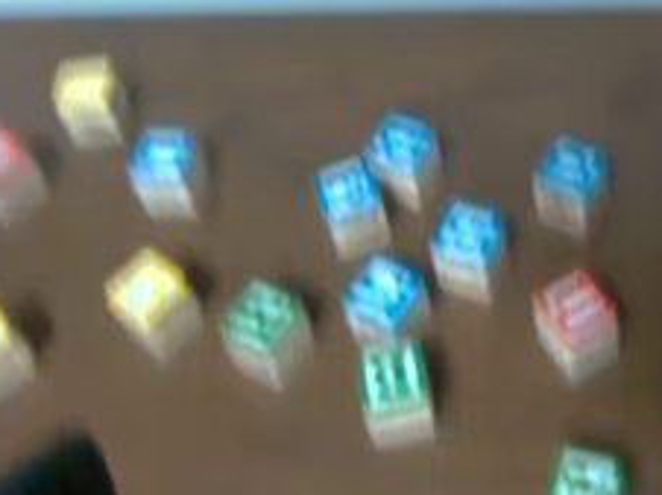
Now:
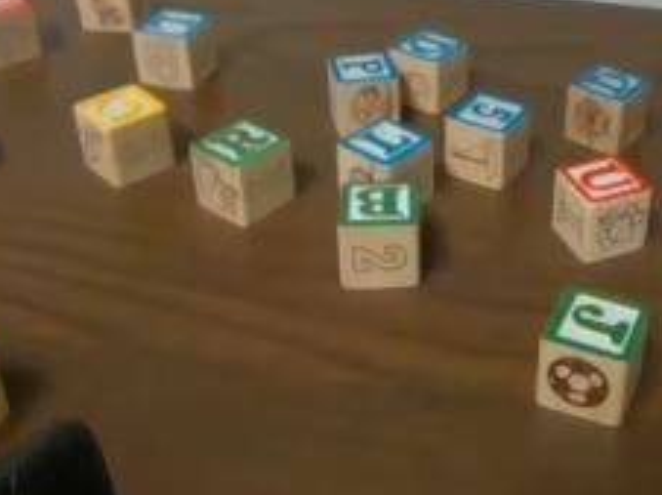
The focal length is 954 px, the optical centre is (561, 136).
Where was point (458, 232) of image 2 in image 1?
[460, 360]
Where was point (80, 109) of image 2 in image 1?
[111, 293]
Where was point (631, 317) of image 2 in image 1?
[608, 476]
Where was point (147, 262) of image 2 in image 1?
[210, 442]
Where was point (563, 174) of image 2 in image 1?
[540, 302]
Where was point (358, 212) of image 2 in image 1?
[378, 400]
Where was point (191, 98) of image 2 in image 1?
[197, 226]
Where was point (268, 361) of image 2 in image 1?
out of view
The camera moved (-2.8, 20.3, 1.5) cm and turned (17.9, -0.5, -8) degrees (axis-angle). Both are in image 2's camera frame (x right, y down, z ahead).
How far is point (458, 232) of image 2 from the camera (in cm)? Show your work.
Match in image 1: (460, 360)
Lens distortion: small
With the camera's turn undone = (460, 360) rotated by (-17.9, 0.5, 8) degrees = (399, 691)
Shift in y = 691 - 232 = 459 px
Pixels from centre = 691 - 136 = 555 px
Depth = (focal length * move down - pixels from centre * move ahead) / shift = (954 * 20.3 - 555 * 1.5) / 459 = (19366.2 - 832.5) / 459 = 18533.7 / 459 = 40.4 cm
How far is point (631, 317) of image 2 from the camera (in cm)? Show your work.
Match in image 1: (608, 476)
Lens distortion: small
With the camera's turn undone = (608, 476) rotated by (-17.9, 0.5, 8) degrees = (546, 872)
Shift in y = 872 - 317 = 555 px
Pixels from centre = 872 - 136 = 736 px
Depth = (focal length * move down - pixels from centre * move ahead) / shift = (954 * 20.3 - 736 * 1.5) / 555 = (19366.2 - 1104) / 555 = 18262.2 / 555 = 32.9 cm
